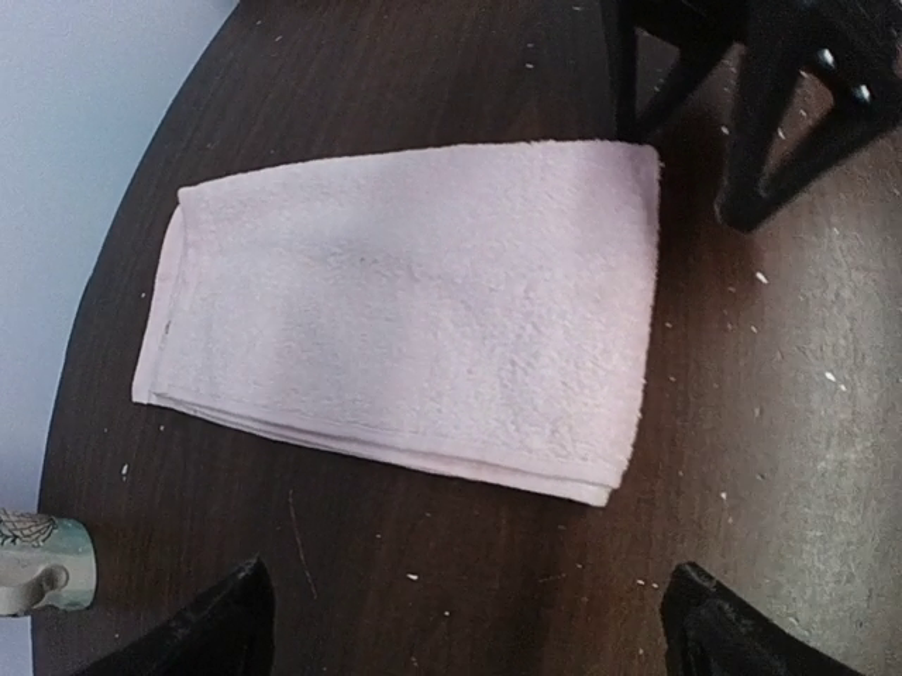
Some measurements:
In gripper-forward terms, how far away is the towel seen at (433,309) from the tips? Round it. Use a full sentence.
The approach depth from the fingertips to the towel seen at (433,309) is about 13 cm.
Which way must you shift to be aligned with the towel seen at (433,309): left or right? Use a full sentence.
To bring the tool in line with the towel seen at (433,309), nudge it left.
